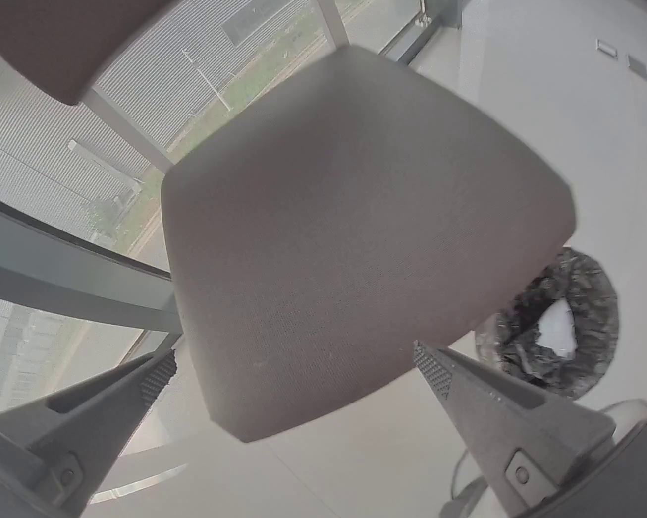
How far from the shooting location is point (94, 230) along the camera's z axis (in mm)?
451

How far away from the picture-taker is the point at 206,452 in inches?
23.31

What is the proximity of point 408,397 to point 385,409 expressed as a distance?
56mm

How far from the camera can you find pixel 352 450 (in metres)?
0.526

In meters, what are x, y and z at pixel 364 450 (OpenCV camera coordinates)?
(0.102, 0.434, 0.521)

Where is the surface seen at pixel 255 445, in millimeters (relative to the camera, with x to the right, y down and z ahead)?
(-156, 486, 578)

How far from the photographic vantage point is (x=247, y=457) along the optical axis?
1.873ft

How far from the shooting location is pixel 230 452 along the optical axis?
0.581 metres

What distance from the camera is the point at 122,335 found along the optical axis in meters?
0.658

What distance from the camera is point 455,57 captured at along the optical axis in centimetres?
70.9

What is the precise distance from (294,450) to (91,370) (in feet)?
2.230

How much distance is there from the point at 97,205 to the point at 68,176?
0.098m

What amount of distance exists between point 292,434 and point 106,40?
2.704ft

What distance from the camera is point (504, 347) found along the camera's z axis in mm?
327

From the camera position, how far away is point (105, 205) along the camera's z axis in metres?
0.450

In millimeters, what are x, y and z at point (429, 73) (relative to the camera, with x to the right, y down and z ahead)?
(385, -613, 717)
